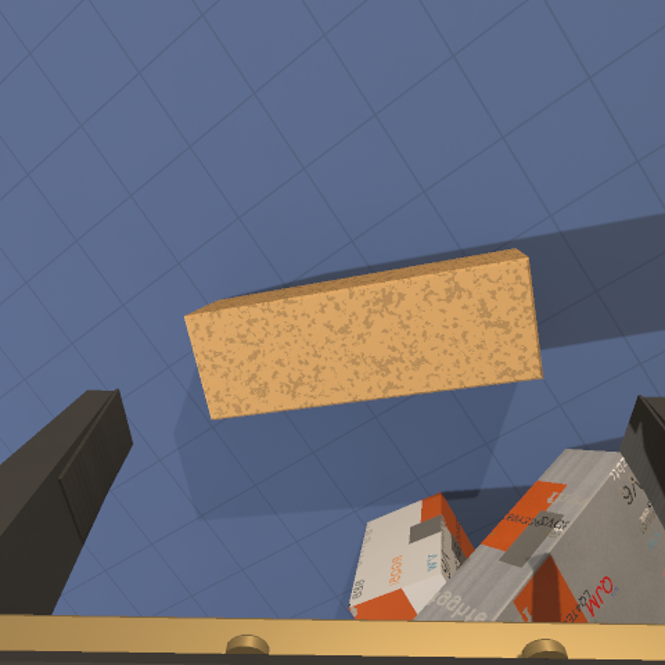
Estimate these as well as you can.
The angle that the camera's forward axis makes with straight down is 18 degrees.
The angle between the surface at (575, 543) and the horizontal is 44 degrees.
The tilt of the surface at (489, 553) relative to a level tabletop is 90 degrees.
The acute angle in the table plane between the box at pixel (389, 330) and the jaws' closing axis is 12 degrees.
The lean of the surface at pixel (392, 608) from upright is 90 degrees.
